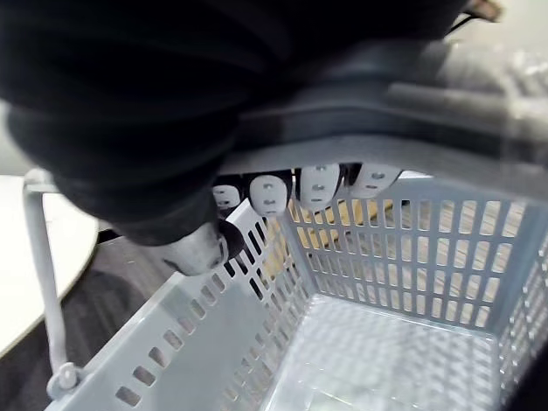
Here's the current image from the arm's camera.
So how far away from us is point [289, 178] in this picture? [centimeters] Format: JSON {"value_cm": 9.3}
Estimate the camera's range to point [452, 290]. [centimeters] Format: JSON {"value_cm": 27.8}
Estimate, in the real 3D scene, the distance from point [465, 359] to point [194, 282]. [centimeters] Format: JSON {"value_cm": 28.6}
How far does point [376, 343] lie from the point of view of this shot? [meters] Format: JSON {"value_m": 0.307}
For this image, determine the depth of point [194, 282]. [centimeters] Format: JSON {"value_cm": 21.5}
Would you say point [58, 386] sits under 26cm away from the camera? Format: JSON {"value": true}
